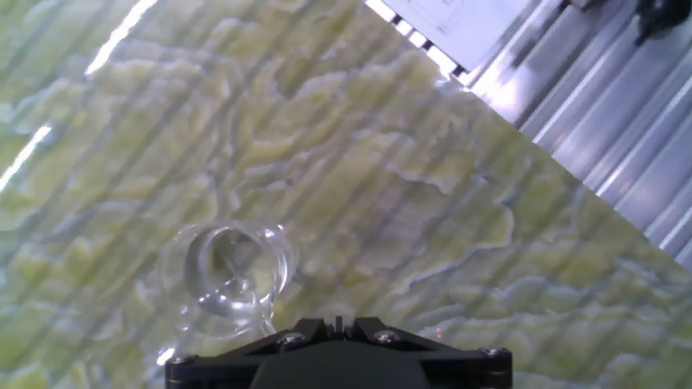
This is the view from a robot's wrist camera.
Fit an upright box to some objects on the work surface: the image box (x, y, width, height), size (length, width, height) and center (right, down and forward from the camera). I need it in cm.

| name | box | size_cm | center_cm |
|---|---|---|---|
| clear glass beaker | [156, 220, 141, 119] | [14.0, 11.8, 3.5] | [-12.5, 8.7, 48.7] |

